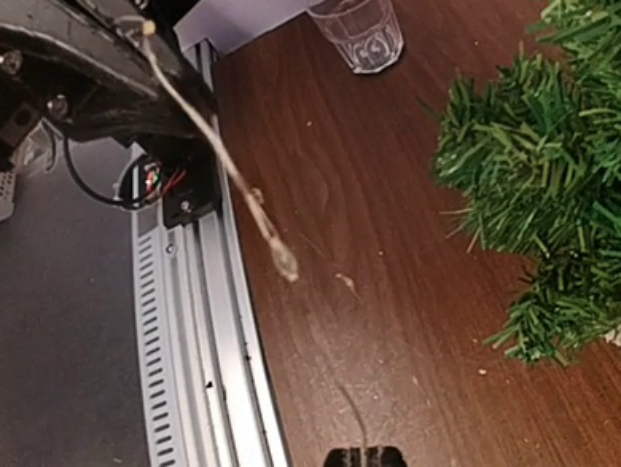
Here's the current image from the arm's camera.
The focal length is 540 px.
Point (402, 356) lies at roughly 383mm from the camera.
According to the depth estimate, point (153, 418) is 450mm from the camera.
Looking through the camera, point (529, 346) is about 214mm away.
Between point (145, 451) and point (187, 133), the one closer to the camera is point (187, 133).
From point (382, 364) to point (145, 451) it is 226mm.
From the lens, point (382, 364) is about 388mm away.
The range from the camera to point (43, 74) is 132mm.
